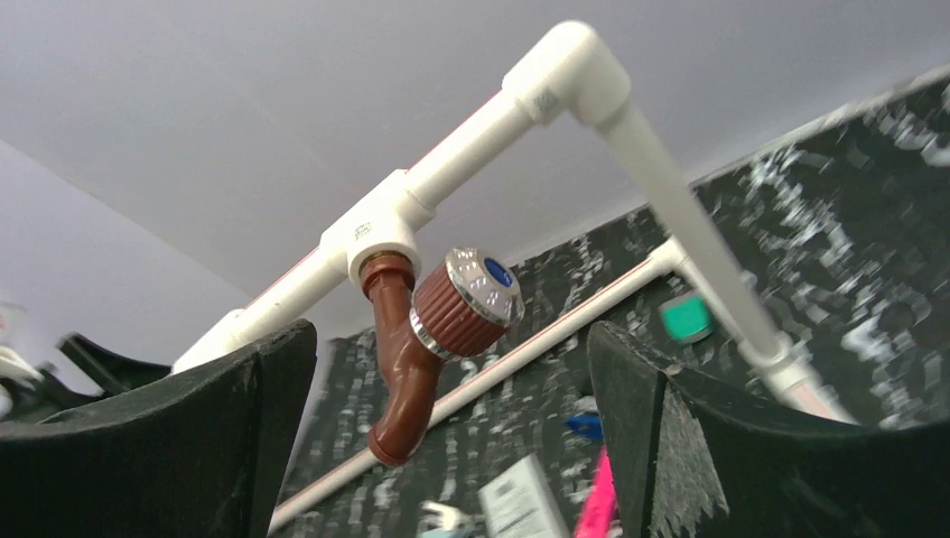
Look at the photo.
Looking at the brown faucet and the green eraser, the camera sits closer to the brown faucet.
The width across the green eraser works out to 0.048m.
